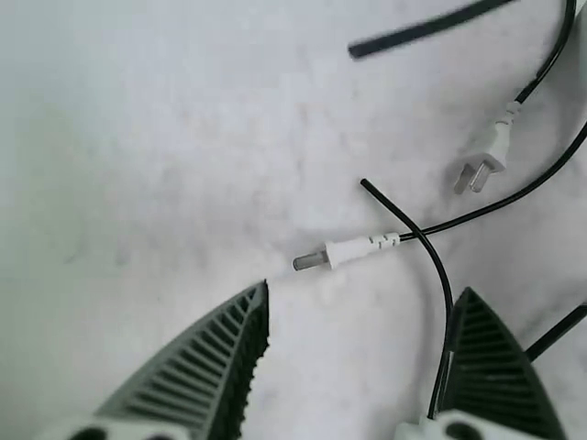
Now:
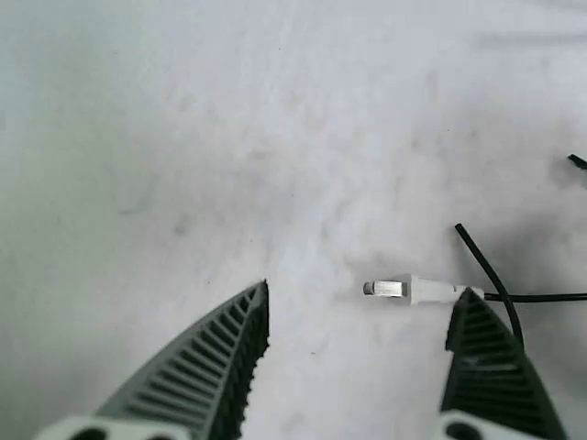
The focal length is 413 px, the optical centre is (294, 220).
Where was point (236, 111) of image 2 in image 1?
[138, 141]
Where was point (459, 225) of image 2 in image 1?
[364, 181]
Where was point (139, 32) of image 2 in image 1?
[34, 98]
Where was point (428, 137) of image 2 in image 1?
[315, 110]
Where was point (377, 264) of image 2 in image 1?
[302, 237]
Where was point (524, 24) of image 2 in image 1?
out of view
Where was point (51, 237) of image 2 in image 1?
[13, 302]
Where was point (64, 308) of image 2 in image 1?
[42, 359]
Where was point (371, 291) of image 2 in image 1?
[300, 263]
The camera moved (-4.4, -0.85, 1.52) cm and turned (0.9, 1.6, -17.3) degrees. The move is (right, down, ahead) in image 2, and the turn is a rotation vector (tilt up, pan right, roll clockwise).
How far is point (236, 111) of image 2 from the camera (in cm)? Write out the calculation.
Same point in image 1: (138, 141)
Lens distortion: small
Without the rotation = (138, 141) rotated by (-0.9, -1.6, 17.3) degrees = (155, 102)
Parallax in x = 155 - 236 = -81 px
Pixels from centre = 155 - 294 = -139 px
Depth = (focal length × move right - pixels from centre × move ahead) / parallax = (413 × (-4.4) - (-139) × 1.52) / (-81) = (-1817.2 - (-211.28)) / (-81) = -1605.92 / (-81) = 19.8 cm
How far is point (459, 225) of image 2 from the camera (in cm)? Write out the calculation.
Same point in image 1: (364, 181)
Lens distortion: small
Without the rotation = (364, 181) rotated by (-0.9, -1.6, 17.3) degrees = (360, 208)
Parallax in x = 360 - 459 = -99 px
Pixels from centre = 360 - 294 = 66 px
Depth = (focal length × move right - pixels from centre × move ahead) / parallax = (413 × (-4.4) - 66 × 1.52) / (-99) = (-1817.2 - 100.32) / (-99) = -1917.52 / (-99) = 19.4 cm
